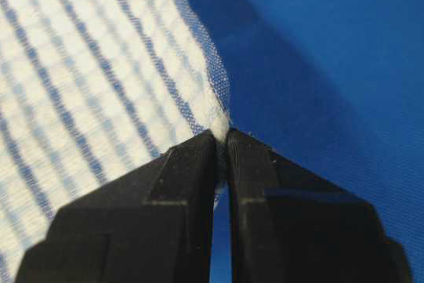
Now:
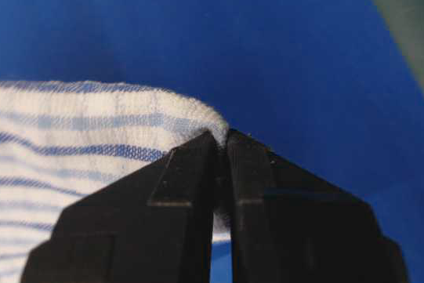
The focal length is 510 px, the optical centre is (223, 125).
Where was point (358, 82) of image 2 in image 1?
out of view
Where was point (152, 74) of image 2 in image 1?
out of view
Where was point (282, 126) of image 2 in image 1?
out of view
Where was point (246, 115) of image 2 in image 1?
out of view
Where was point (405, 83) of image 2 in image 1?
out of view
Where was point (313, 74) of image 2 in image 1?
out of view
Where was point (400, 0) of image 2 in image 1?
out of view
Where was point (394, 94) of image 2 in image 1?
out of view
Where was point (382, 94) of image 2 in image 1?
out of view
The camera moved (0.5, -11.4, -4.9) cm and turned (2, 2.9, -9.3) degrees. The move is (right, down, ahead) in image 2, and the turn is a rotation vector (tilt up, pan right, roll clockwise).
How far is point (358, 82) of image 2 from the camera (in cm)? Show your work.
Same point in image 1: out of view, so can't triangulate
Depth ≈ 33.7 cm
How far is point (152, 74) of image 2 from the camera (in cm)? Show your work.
Same point in image 1: out of view, so can't triangulate
Depth ≈ 33.2 cm
